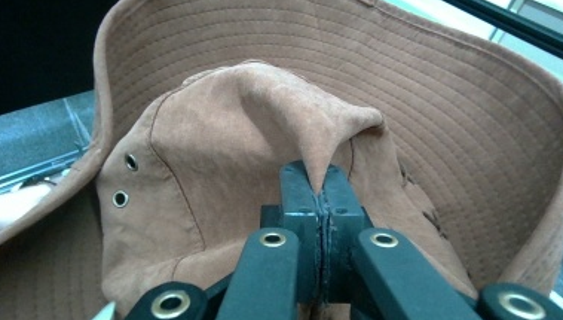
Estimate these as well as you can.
I'd like the distance from the camera to the point at [12, 209]. about 41.0 cm
Estimate the camera's range to the point at [69, 125]. about 147.4 cm
What's the z-distance of the point at [418, 5] from the camera? about 135.3 cm
please estimate depth for the point at [54, 118] about 149.2 cm
Let me know whether the point at [394, 259] is farther from the camera than 16 cm. Answer yes or no. no
How far off is the point at [348, 237] from whoever took this picture? about 8.1 cm
Could you check if the point at [340, 237] is closer to the camera than 18 cm? Answer yes or no. yes
What distance separates the point at [12, 209] from the point at [348, 237]? about 49.2 cm
